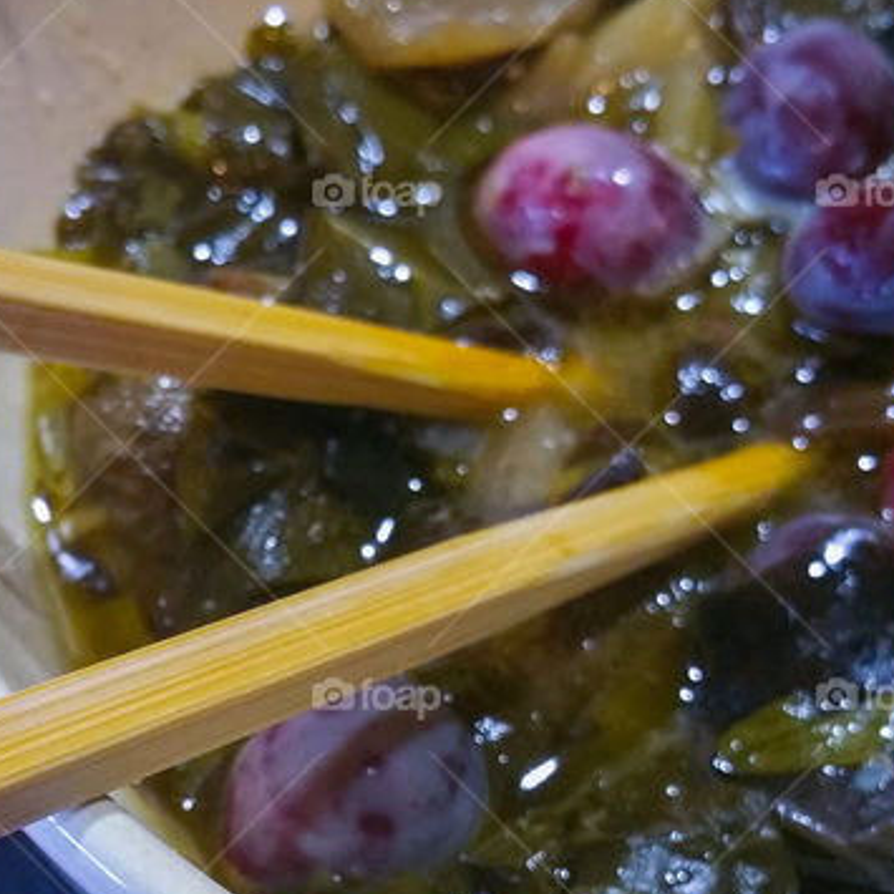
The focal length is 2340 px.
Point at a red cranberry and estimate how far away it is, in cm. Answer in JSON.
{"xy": [353, 797], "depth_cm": 15.5}
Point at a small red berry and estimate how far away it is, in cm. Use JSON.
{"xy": [590, 210], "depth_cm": 18.3}
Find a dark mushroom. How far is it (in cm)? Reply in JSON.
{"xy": [875, 724], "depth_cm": 16.2}
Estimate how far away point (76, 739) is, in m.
0.133
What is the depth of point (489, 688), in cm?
16.6
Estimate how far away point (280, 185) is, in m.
0.190
